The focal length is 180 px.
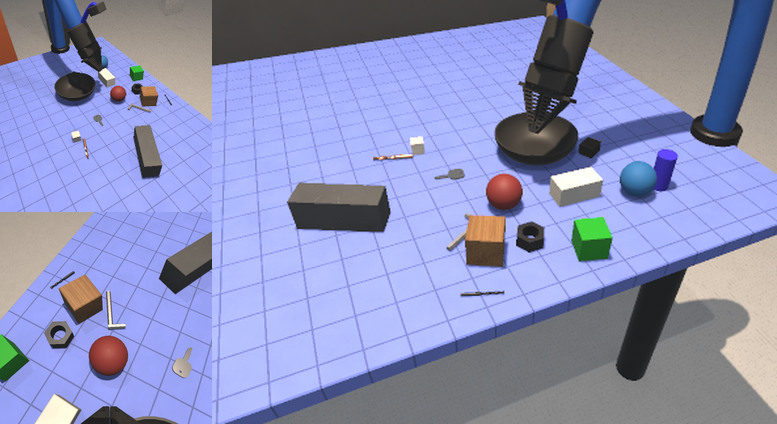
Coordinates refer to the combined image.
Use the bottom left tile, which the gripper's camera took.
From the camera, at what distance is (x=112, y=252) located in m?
0.39

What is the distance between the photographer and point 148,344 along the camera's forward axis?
302mm

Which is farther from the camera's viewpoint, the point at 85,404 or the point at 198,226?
the point at 198,226

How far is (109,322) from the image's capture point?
1.023 feet

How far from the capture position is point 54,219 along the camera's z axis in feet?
5.66

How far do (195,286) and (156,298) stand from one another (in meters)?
0.08

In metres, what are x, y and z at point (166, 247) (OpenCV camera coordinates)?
(0.133, -0.153, 0.398)

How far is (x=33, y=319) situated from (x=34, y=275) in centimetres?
123.6

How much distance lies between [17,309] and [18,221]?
175.9cm

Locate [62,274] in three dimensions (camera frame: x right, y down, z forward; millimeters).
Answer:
(-87, -86, 367)

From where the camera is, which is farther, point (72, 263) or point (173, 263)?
point (72, 263)

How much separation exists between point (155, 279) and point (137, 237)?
121 millimetres

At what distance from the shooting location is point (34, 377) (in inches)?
11.05

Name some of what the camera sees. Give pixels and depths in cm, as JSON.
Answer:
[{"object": "cube", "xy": [82, 298], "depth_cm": 28.3}, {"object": "hex key", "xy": [110, 314], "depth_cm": 31.9}, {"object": "nut", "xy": [57, 328], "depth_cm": 30.4}, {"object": "ball", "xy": [108, 355], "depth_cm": 23.8}, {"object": "block", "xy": [1, 358], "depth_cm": 25.2}]

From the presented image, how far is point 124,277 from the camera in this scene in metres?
0.36

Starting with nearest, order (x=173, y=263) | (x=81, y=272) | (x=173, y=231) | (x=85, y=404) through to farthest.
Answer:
(x=85, y=404) → (x=173, y=263) → (x=81, y=272) → (x=173, y=231)

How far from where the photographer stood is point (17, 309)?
33.3 cm

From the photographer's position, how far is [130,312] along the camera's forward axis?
32.9 centimetres
